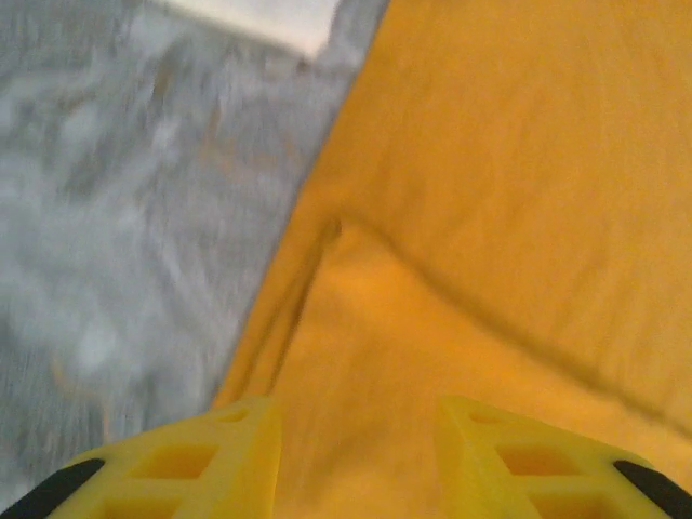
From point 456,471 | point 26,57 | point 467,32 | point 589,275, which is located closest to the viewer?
point 456,471

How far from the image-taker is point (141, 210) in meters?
0.140

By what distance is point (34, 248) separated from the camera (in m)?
0.132

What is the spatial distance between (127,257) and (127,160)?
0.105 feet

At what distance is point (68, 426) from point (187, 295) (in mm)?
55

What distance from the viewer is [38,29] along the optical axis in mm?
130

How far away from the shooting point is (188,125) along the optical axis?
0.472 ft

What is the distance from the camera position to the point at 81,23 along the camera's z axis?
0.134m

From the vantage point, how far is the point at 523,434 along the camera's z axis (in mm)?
68

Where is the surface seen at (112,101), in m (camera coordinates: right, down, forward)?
(-0.078, -0.052, 0.137)

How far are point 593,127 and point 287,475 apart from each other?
19.9 cm

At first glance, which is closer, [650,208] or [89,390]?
[89,390]

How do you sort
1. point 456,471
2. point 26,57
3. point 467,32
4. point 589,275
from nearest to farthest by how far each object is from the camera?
point 456,471 → point 26,57 → point 467,32 → point 589,275

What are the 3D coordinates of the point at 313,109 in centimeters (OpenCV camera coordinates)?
(-1.4, -5.5, 15.6)

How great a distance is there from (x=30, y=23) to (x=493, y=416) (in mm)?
169

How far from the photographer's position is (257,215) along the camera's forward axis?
0.151 metres

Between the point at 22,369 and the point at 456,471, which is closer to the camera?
the point at 456,471

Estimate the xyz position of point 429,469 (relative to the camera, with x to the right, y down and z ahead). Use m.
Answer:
(0.032, 0.086, 0.173)

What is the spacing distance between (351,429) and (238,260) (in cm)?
7.8

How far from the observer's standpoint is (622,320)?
0.202 m

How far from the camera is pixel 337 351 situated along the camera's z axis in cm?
16.1

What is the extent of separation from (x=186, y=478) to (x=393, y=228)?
11.8cm

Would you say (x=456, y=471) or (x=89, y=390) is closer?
(x=456, y=471)
